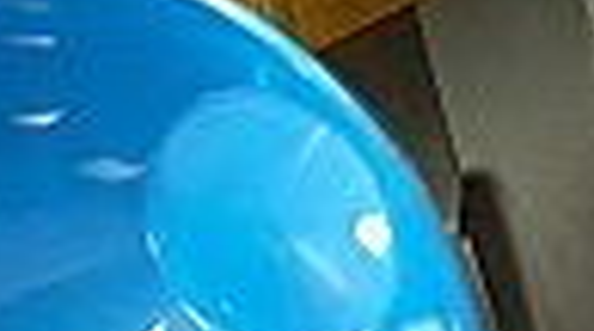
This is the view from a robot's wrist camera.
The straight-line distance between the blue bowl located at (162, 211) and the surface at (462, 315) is 0.12 m.
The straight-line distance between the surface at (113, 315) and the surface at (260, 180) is 0.07 m.
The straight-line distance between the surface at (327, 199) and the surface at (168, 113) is 0.06 m.
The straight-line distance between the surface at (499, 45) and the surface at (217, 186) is 0.34 m.
